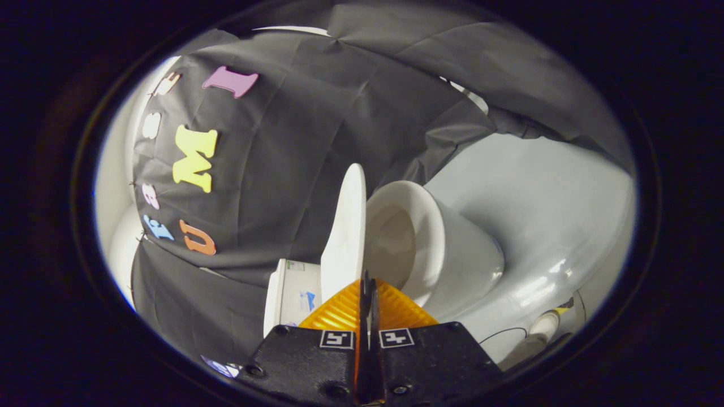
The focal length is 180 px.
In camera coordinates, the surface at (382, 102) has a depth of 73.1 centimeters.
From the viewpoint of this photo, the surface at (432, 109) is 70.6 centimeters away.
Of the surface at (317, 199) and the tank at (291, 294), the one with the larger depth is the surface at (317, 199).
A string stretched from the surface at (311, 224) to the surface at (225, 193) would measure 59.9 centimeters.
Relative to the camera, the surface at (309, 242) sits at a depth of 121.4 centimeters.
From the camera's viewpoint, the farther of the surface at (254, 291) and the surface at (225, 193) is the surface at (254, 291).
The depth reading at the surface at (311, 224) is 113.1 centimeters.
